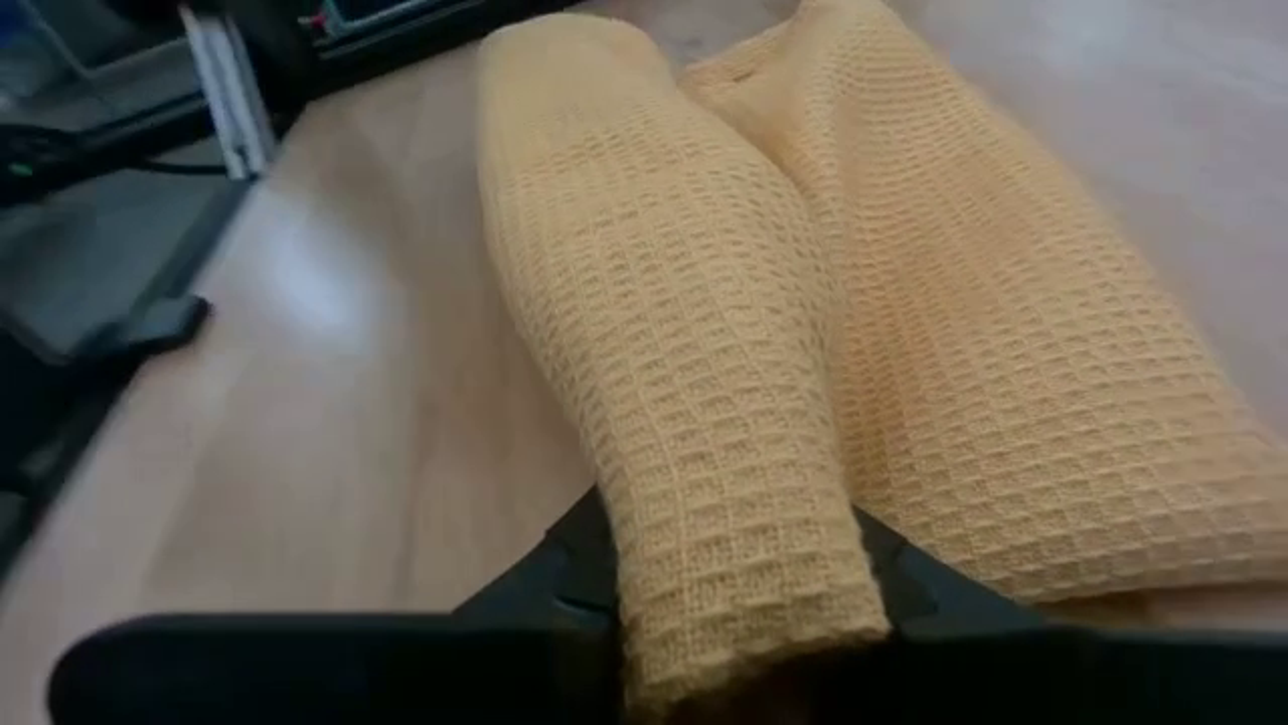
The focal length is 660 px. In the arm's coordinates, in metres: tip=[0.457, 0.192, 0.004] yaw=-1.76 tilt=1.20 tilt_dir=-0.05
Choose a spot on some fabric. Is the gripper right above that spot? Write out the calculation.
Fabric: pixel (860, 315)
Going straight down, the gripper lands at: (708, 477)
Offset right in the image ≈ 0.034 m
Offset up in the image ≈ 0.037 m
Image right, in the arm's axes = (cos(yaw), sin(yaw)) = (cos(-1.76), sin(-1.76)) = (-0.188, -0.982)
Image up, in the arm's axes = (-sin(yaw), cos(yaw)) = (0.982, -0.188)
Move = offset right * image right + offset up * image up = 0.034 * (-0.188, -0.982) + 0.037 * (0.982, -0.188) = (0.030, -0.040) m
New position = tip + move = (0.457, 0.192) + (0.030, -0.040) = (0.487, 0.152) m
Length of the move = sqrt(0.030^2 + (-0.040)^2) = 0.050 m
Lined up (within 0.02 m)? 0.050 >= 0.02, so no
